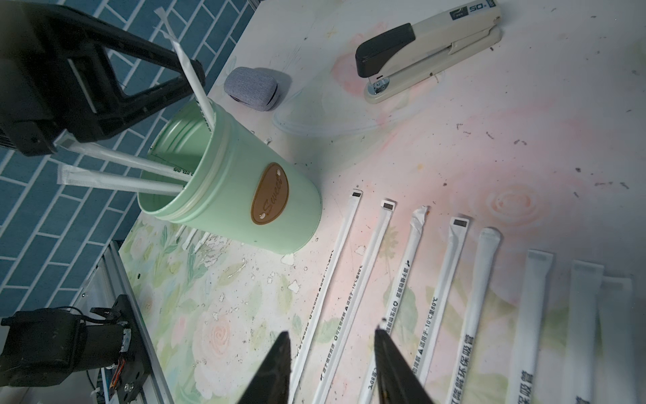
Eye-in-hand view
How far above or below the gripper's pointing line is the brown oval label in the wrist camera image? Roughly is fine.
up by 3mm
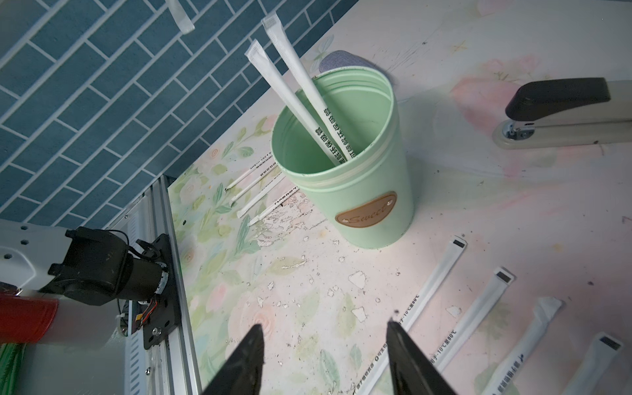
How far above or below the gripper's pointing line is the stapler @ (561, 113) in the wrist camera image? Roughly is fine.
up by 67mm
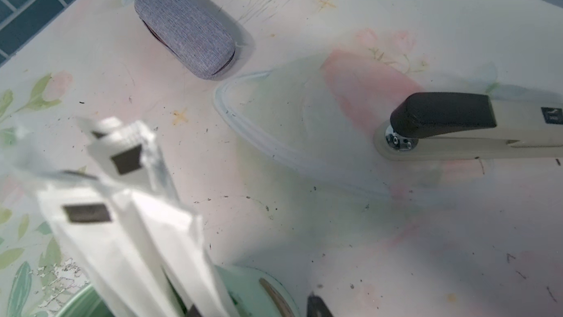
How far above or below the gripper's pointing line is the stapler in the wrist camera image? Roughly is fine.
up by 12mm
